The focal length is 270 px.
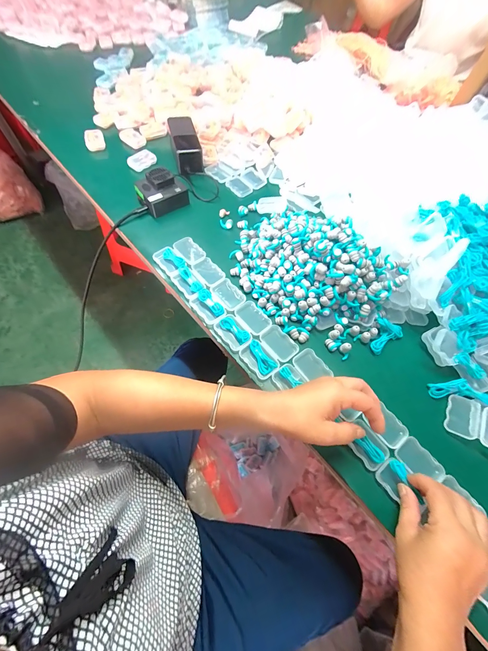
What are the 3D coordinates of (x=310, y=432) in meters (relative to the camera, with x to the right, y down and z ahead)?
(0.064, 0.104, 0.263)

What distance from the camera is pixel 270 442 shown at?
3.032ft

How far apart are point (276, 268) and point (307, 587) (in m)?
0.506

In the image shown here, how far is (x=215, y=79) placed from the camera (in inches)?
27.17

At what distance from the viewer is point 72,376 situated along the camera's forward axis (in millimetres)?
287

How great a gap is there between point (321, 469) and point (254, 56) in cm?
120.6

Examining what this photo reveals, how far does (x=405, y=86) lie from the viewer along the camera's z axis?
714mm

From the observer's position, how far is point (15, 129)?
1.477 metres

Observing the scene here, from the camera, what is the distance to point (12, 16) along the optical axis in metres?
0.858

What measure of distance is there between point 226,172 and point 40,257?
1311 millimetres

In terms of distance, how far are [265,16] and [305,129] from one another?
0.720 meters

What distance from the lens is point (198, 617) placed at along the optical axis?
33.4 cm

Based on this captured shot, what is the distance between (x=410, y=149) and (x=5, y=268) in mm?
1720

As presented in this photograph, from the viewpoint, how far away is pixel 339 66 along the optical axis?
79.4cm

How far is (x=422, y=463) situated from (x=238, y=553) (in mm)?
304

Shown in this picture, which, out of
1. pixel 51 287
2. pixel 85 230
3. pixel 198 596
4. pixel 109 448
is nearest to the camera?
pixel 198 596

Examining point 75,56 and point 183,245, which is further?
point 75,56

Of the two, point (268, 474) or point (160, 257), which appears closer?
point (160, 257)

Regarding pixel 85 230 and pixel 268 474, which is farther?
pixel 85 230

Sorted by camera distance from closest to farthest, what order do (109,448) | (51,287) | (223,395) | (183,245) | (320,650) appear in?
(223,395) → (109,448) → (183,245) → (320,650) → (51,287)

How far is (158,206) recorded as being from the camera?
0.497 meters

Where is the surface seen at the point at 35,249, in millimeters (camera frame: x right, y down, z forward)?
(-1101, -401, 1433)

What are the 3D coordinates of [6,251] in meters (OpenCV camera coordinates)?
(-1.242, -0.384, 1.417)
